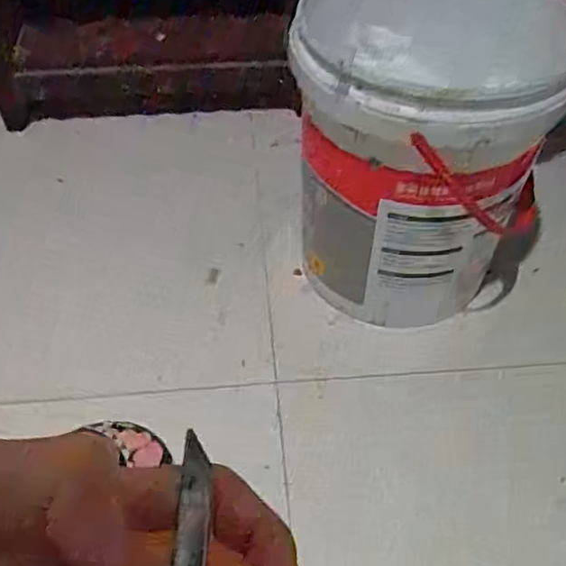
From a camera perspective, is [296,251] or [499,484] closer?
[499,484]

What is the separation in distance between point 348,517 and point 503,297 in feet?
1.344

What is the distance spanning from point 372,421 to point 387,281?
175mm

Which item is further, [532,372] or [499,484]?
[532,372]

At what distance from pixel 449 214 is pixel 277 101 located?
0.239m

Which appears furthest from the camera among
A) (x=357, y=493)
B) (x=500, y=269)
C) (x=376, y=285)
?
(x=500, y=269)

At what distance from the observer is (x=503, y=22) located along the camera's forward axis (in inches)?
31.04

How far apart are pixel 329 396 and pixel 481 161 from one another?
0.338m

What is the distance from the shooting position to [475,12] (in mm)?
774

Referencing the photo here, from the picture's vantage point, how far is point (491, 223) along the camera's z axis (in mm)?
749

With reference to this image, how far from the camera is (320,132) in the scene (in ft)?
2.253

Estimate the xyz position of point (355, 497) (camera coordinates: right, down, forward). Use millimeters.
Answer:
(84, 249, 735)

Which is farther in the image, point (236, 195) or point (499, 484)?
point (236, 195)

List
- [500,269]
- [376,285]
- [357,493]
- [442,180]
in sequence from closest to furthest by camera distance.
[442,180] < [357,493] < [376,285] < [500,269]

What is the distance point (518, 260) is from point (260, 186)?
0.392 meters

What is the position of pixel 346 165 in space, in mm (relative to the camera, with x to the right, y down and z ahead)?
(69, -128, 706)

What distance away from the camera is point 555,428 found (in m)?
0.760

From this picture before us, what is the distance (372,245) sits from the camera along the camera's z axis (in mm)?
771

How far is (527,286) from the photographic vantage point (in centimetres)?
93.8

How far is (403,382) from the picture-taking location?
79.9 cm

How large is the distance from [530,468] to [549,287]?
30.3 cm

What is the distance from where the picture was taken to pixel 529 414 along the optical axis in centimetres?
77.1

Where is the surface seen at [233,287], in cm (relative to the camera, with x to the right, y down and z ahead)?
(-7.3, 0.6, 95.6)
